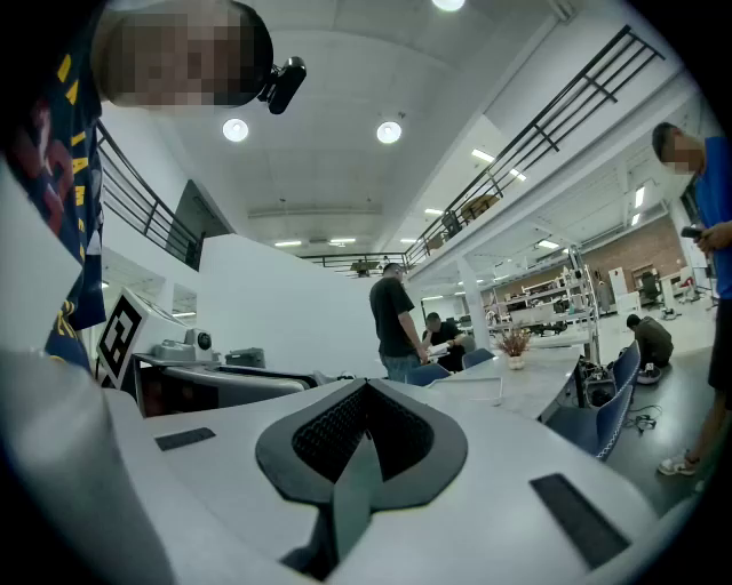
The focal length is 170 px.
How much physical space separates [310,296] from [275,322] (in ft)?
2.814

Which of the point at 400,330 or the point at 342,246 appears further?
the point at 342,246

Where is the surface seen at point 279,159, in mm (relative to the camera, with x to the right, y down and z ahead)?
(-2437, -3874, 3812)

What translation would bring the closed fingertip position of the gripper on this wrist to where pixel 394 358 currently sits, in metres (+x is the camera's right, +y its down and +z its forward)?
(0.221, 0.422, 1.162)

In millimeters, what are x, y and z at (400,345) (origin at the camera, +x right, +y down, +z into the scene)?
(265, 376, 1270)

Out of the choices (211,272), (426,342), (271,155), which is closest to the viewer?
(426,342)

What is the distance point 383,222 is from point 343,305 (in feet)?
15.187

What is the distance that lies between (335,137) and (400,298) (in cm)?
482.9

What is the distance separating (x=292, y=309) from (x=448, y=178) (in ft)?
17.977

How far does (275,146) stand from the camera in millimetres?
3415

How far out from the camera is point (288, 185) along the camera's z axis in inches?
184.16

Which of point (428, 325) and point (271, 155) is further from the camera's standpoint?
point (271, 155)

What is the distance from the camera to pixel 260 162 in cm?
374.2

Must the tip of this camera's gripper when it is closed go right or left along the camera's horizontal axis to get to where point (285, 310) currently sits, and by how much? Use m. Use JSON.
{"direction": "left", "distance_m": 1.536}

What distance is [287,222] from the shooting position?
6040mm

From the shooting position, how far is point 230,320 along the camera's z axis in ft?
8.658

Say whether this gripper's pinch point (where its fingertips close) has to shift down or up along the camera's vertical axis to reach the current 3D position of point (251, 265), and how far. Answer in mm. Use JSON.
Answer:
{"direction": "up", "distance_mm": 655}

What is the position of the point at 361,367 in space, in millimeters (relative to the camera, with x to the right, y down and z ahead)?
(-86, 1517, 3519)

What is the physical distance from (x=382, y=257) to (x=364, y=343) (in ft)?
10.955

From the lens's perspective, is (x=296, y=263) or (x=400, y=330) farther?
(x=296, y=263)

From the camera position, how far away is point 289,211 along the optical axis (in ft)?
18.468

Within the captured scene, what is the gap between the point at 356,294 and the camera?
3.807 metres

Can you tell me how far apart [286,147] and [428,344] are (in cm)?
565.2

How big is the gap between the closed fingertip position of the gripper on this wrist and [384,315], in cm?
127.3

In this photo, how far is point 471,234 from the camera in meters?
3.074

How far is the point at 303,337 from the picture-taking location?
3.172m

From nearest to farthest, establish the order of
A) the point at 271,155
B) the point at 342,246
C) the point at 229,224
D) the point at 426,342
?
the point at 426,342 < the point at 271,155 < the point at 229,224 < the point at 342,246
